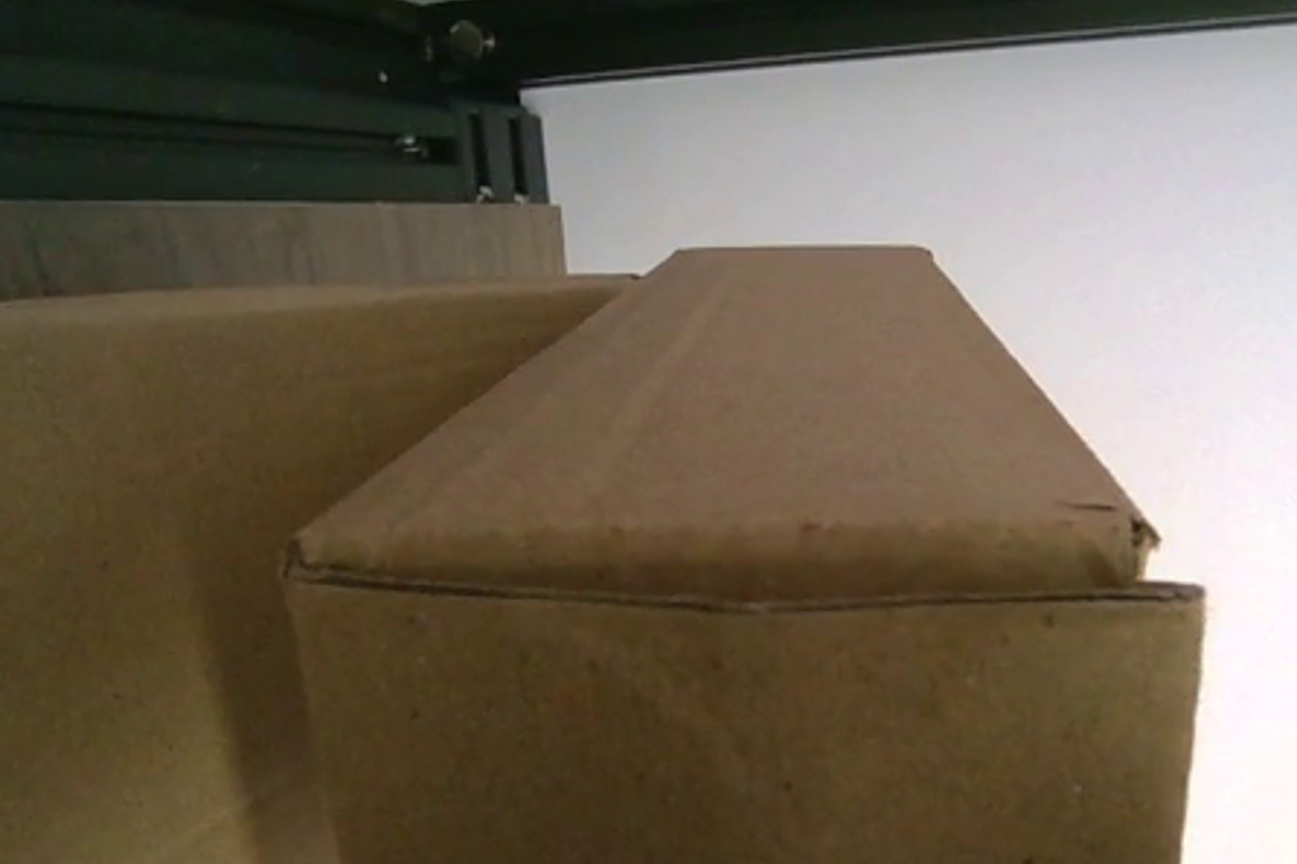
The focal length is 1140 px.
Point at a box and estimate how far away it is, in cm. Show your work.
Location: (754, 682)
Opposite edges: (324, 768), (1187, 768)
Span in pixels = 1187 - 324 = 863 px
True span: about 4.9 cm
Distance = focal length * true span / span in pixels = 1140 * 4.9 / 863 = 6.5 cm
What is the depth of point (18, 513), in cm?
10.0
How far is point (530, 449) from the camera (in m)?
0.078
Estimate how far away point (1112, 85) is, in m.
0.402
